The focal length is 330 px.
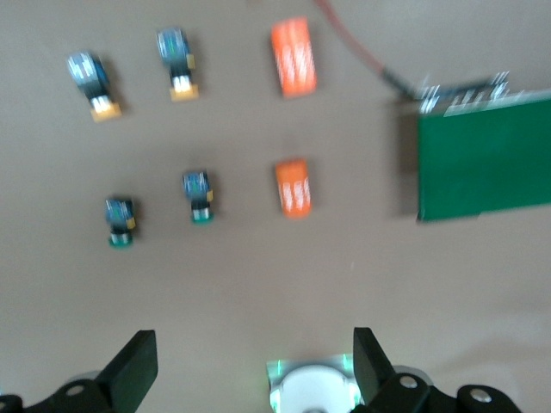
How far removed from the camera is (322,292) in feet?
1.968

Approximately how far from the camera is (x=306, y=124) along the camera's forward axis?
1.602ft

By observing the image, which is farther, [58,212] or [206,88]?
[58,212]

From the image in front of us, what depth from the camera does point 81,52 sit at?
0.457m

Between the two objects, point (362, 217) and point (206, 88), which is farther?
point (362, 217)

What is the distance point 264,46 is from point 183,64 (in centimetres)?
11.1

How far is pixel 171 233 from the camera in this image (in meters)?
0.562

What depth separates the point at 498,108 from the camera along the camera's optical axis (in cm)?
40.5

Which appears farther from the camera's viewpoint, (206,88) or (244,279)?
(244,279)

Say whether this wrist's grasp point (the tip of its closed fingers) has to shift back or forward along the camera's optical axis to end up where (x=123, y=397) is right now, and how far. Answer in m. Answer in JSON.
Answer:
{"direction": "back", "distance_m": 0.047}

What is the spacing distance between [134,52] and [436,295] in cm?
62.6

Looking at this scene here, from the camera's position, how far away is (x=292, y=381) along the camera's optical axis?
2.153 ft

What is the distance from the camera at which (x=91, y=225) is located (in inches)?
22.00

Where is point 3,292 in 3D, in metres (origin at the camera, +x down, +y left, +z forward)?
(0.152, 0.510, 0.614)

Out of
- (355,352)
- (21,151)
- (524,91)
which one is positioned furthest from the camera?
(21,151)

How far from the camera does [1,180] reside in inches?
20.83

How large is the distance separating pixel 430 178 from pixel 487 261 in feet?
0.777

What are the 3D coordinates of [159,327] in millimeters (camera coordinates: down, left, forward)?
(226, 228, 639)

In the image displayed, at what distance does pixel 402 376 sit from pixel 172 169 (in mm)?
473

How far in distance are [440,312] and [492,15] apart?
479 mm

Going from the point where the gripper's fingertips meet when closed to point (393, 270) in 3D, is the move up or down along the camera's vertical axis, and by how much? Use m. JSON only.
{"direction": "down", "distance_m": 0.043}

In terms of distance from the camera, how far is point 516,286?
23.06 inches

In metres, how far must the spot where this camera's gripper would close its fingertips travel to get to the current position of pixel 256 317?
0.483

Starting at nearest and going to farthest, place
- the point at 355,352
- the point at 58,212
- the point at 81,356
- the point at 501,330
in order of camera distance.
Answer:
the point at 355,352 → the point at 58,212 → the point at 501,330 → the point at 81,356

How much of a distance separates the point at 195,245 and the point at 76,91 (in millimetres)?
291

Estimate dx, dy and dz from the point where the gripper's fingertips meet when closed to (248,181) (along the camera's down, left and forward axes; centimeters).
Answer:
(-10.8, 3.6, 35.9)

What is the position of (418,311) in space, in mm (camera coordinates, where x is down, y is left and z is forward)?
(186, -259, 612)
